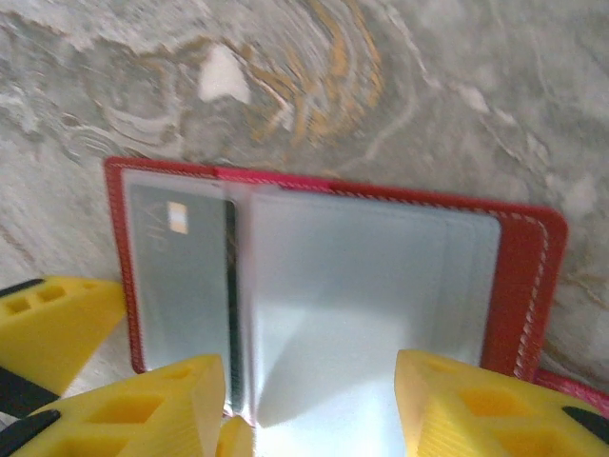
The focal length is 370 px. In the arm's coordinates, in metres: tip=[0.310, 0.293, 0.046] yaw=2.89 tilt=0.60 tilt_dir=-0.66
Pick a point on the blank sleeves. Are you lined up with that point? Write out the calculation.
Blank sleeves: pixel (362, 295)
Going straight down, the gripper lands at: (353, 327)
Gap right in the picture ≈ 0.003 m
Gap up in the picture ≈ 0.011 m
Picture right, in the arm's axes = (cos(yaw), sin(yaw)) = (cos(2.89), sin(2.89)) = (-0.969, 0.249)
Picture up, in the arm's axes = (-sin(yaw), cos(yaw)) = (-0.249, -0.969)
Move = gap right × picture right + gap up × picture up = 0.003 × (-0.969, 0.249) + 0.011 × (-0.249, -0.969) = (-0.006, -0.010) m
Goal = tip + move = (0.310, 0.293) + (-0.006, -0.010) = (0.304, 0.283) m
Length of the move = √((-0.006)² + (-0.010)²) = 0.012 m
Lined up (within 0.02 m)? 0.012 < 0.02, so yes
